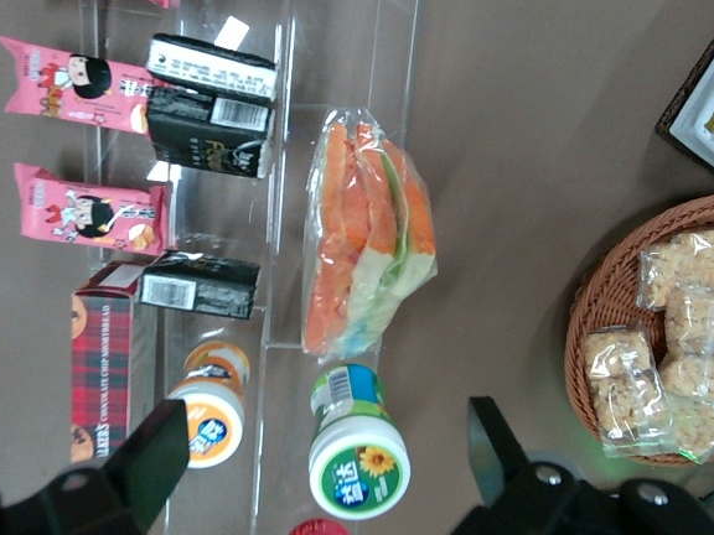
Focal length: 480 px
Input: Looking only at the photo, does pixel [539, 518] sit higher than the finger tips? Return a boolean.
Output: False.
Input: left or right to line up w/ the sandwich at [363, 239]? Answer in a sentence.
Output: To line up with the sandwich at [363, 239], the gripper must shift right.
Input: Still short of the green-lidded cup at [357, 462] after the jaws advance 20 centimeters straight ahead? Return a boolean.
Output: False
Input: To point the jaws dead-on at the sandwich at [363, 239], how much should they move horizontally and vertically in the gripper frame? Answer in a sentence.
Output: The gripper should go 1.0 centimeters to the right and 4.6 centimeters up.
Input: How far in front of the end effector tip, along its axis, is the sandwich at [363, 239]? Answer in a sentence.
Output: Only counting the approach direction, the sandwich at [363, 239] is forward of the fingertip plane by 5.8 centimeters.
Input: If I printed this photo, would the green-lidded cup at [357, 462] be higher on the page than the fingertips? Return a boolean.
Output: False.
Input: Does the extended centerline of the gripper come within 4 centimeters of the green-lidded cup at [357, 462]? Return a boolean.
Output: False
